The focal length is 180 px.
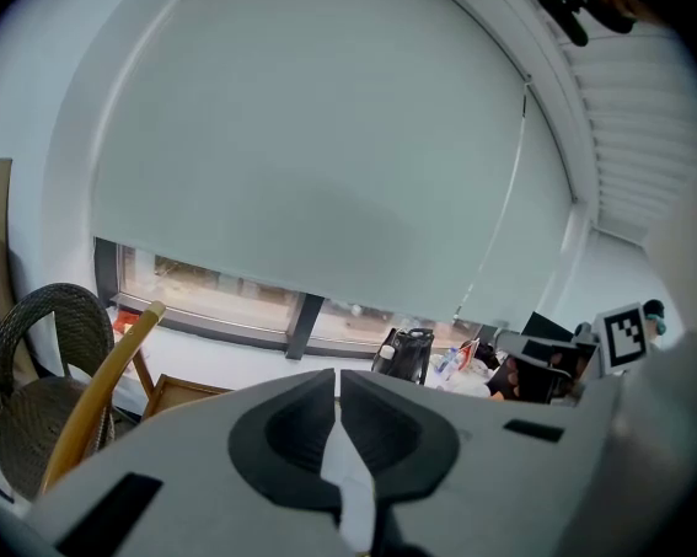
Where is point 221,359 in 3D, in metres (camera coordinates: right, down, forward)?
(-0.496, 0.325, 0.607)

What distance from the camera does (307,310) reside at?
0.719 m

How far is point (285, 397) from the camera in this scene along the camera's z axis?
71 millimetres

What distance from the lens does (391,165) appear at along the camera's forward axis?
0.578 m

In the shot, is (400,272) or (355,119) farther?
(400,272)

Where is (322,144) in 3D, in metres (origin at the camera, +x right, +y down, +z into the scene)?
(-0.072, -0.404, 0.484)

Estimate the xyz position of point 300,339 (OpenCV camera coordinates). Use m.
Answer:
(-0.205, 0.267, 0.762)

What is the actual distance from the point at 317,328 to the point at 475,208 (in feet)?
3.389

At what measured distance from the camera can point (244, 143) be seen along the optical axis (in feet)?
1.343

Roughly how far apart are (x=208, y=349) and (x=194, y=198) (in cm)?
57.7

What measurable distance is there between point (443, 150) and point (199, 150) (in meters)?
0.848

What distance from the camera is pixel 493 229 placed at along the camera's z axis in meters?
0.882

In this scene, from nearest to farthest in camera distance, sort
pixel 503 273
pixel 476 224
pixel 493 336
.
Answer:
pixel 476 224
pixel 503 273
pixel 493 336

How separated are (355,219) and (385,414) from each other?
59.4 cm

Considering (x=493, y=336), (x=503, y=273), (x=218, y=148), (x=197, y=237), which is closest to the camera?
(x=218, y=148)

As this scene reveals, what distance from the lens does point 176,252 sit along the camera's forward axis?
440 millimetres

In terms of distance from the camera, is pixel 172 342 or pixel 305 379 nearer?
pixel 305 379

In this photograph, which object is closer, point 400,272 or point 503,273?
point 400,272

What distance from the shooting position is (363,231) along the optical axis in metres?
0.631

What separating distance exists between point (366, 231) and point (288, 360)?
25.43 inches

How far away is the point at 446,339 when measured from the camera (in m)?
1.545

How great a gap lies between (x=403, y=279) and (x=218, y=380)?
2.696 feet

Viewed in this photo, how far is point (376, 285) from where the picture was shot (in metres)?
0.732
